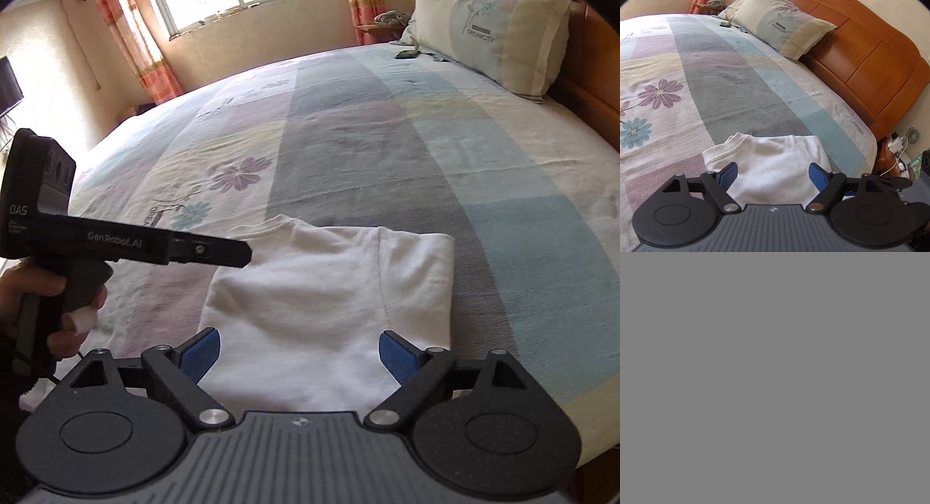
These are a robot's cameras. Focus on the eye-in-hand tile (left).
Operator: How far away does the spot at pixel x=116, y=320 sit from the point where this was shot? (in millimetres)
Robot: 316mm
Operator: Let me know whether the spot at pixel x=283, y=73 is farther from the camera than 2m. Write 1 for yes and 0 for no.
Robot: 0
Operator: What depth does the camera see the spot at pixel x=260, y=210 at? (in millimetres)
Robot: 374mm
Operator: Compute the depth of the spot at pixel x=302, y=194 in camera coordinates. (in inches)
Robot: 14.7in
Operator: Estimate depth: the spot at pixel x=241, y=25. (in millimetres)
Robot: 1705mm
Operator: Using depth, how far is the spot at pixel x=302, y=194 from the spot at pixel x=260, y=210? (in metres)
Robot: 0.059m
